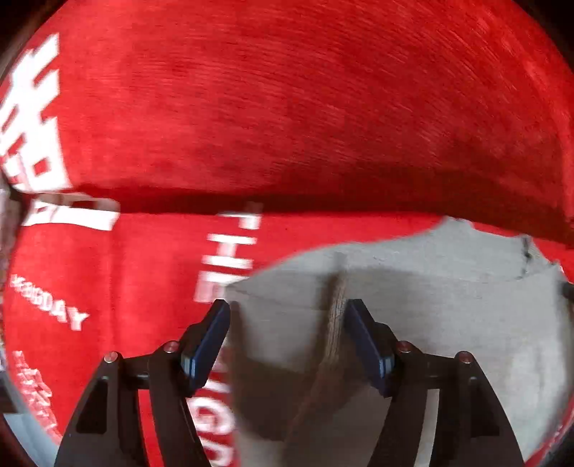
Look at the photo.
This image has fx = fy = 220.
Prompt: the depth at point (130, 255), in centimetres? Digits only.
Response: 20.2

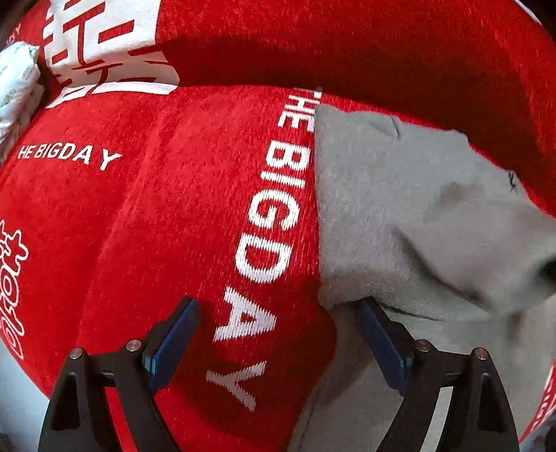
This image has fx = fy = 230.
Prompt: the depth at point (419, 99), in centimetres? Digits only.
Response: 19.5

